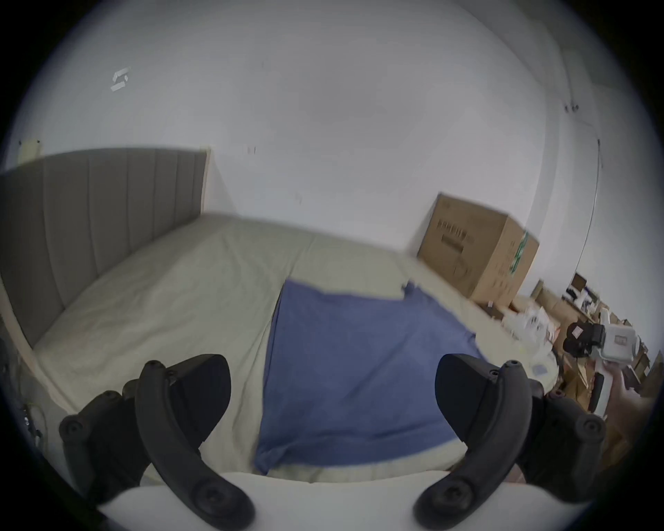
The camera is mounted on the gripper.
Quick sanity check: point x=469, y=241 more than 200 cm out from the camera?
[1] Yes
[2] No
2
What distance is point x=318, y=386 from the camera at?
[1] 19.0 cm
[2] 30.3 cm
2
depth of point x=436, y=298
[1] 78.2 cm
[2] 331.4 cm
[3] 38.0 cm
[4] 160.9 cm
1
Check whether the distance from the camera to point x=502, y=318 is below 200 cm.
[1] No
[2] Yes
2
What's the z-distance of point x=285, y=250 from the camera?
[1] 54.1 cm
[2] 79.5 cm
2
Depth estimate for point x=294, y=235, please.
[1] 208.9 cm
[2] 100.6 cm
2
